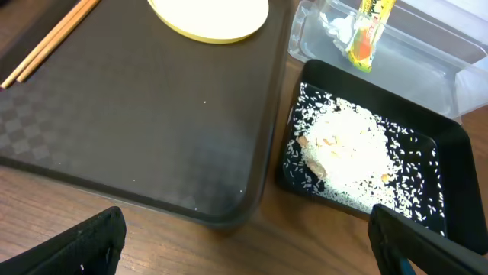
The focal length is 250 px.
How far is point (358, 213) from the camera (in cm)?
28.5
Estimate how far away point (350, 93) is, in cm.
36.7
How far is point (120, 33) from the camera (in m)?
0.316
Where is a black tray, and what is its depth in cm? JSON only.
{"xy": [138, 119], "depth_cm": 27.8}
